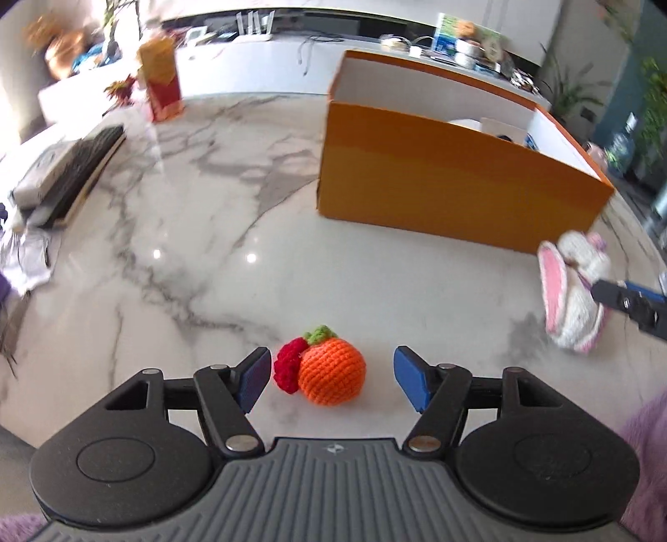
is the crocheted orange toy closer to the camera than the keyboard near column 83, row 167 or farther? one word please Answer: Closer
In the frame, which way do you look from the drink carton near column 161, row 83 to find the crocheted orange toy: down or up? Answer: Down
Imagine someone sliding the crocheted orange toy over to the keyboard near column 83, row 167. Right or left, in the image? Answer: Left
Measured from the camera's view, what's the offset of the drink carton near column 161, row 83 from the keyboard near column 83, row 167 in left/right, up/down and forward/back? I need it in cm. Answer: 5 cm to the right; 16 cm up; 8 cm forward
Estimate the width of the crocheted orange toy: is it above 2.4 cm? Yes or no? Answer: Yes
